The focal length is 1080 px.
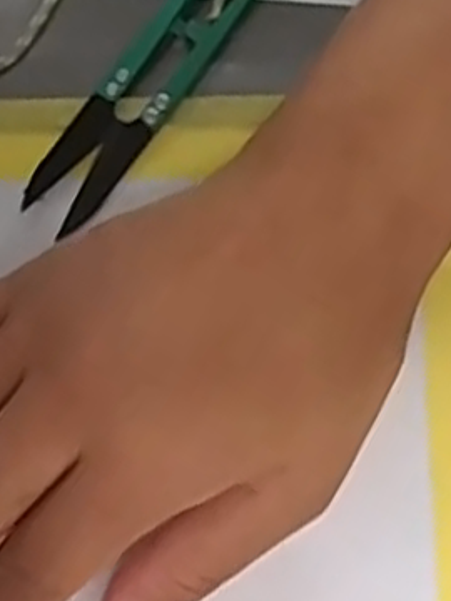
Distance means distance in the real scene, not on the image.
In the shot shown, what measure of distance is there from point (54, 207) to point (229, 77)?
0.206ft

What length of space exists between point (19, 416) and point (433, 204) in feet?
0.353

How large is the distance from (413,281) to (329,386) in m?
0.033

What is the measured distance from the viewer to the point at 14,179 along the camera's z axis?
304 millimetres

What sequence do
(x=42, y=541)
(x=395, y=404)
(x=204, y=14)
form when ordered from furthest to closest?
(x=204, y=14) → (x=395, y=404) → (x=42, y=541)

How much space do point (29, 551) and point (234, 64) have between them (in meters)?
0.150

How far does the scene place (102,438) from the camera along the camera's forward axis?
234 millimetres

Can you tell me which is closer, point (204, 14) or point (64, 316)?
point (64, 316)

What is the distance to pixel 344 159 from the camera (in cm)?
24.9

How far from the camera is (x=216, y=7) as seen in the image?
1.006 ft

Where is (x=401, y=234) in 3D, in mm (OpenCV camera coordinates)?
(41, -16, 253)

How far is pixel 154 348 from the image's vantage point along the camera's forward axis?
24.0 cm

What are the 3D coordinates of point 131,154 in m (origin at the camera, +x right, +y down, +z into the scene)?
(-0.027, -0.041, 0.303)

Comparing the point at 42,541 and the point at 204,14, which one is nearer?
the point at 42,541

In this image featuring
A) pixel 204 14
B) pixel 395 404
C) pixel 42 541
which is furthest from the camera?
pixel 204 14

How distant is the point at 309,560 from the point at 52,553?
7.0 cm

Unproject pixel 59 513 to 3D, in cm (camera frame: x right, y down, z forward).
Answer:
(-3.6, 4.6, 23.4)

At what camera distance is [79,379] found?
238mm

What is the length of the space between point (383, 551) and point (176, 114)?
131 mm

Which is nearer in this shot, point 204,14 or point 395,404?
point 395,404

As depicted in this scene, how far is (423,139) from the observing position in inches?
9.86

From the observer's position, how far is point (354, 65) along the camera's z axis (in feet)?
0.836

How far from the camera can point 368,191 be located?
0.821 ft
